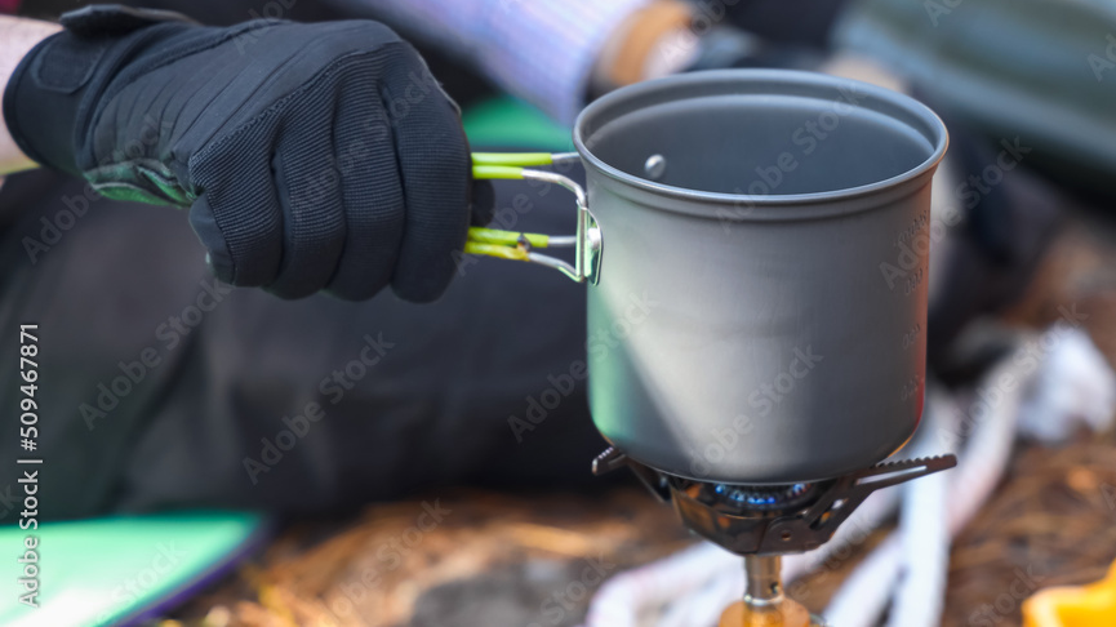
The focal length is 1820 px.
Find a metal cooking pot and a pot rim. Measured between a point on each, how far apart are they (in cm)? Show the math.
Metal cooking pot: at (750, 271), depth ≈ 55.4 cm
Pot rim: at (761, 87), depth ≈ 63.0 cm
Gap across the image ≈ 6.1 cm
Depth gap = 63.0 − 55.4 = 7.6 cm
Total distance = √(gap across the image² + depth gap²) = √(6.1² + 7.6²) = 9.7 cm
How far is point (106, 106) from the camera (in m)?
0.640
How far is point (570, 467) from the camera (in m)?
0.895
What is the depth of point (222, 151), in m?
0.594
